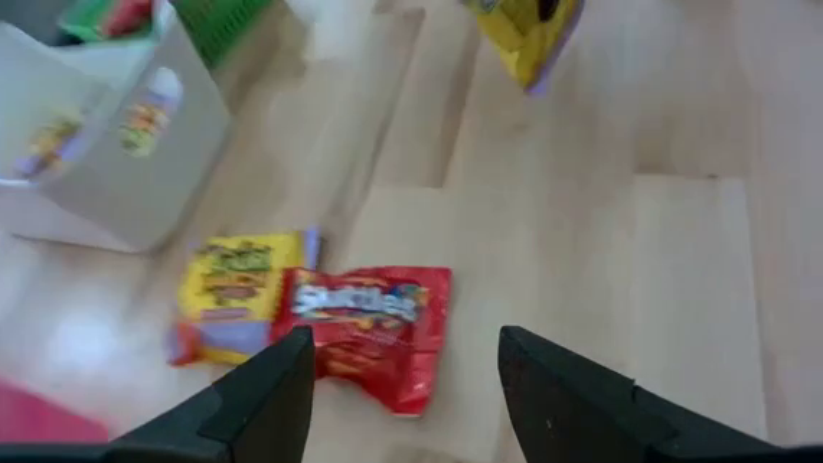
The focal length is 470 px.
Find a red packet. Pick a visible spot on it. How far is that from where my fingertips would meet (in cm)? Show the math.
Where the fingertips would meet: pixel (409, 346), depth ≈ 11.0 cm
Red packet: pixel (372, 310), depth ≈ 20.9 cm
Ahead = object depth - fingertip depth = 20.9 - 11.0 = 9.9 cm
Right of the fingertips ≈ -0.7 cm
Down from the fingertips ≈ 0.2 cm
Distance = √(ahead² + right² + down²) = √(9.9² + (-0.7)² + 0.2²) = 9.9 cm
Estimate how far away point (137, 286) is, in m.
0.281
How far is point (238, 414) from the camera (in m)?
0.065
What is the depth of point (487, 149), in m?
0.251
